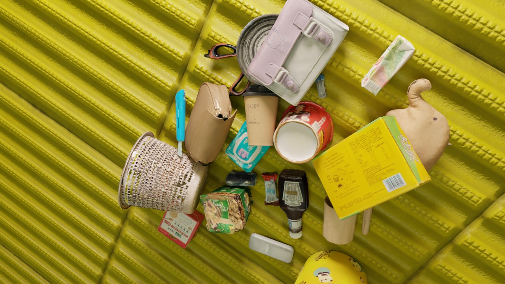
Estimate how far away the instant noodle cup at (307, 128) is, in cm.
86.3
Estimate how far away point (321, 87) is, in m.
0.84
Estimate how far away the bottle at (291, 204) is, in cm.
97.9
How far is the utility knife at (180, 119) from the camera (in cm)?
97.8
